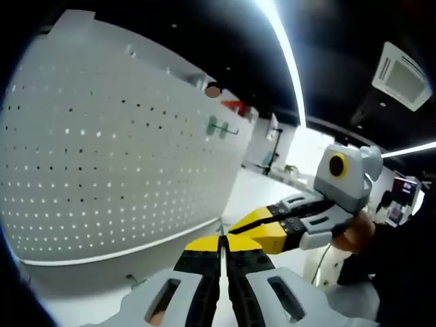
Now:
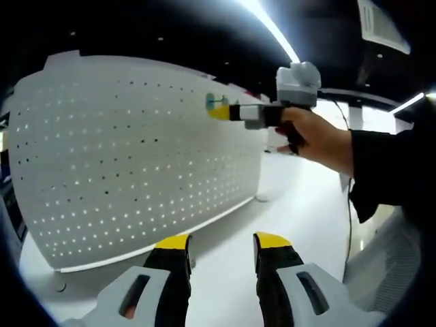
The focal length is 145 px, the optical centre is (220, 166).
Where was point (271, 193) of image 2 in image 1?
[236, 217]
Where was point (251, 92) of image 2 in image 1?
[242, 102]
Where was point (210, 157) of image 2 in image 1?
[182, 178]
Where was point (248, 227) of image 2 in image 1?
hidden
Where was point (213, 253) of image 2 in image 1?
hidden
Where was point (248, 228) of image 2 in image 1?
hidden
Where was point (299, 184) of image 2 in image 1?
hidden
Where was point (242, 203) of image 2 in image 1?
[205, 223]
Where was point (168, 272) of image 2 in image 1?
on the gripper
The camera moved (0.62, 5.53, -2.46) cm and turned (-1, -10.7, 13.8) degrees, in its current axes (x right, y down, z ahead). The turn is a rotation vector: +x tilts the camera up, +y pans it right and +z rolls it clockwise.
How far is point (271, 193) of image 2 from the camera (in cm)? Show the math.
Match in image 1: (236, 217)
Lens distortion: small
Without the rotation = (236, 217) rotated by (1, 10.7, -13.8) degrees = (276, 208)
Parallax in y = 208 - 193 = 15 px
Pixels from centre = 208 - 166 = 42 px
Depth = (focal length · move down - pixels from centre · move ahead) / parallax = (145 · 5.53 - 42 · (-2.46)) / 15 = (801.85 - (-103.32)) / 15 = 905.17 / 15 = 60.3 cm
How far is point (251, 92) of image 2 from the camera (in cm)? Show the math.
Match in image 1: (242, 102)
Lens distortion: too large to triangulate
Estimated depth ≈ 398.4 cm
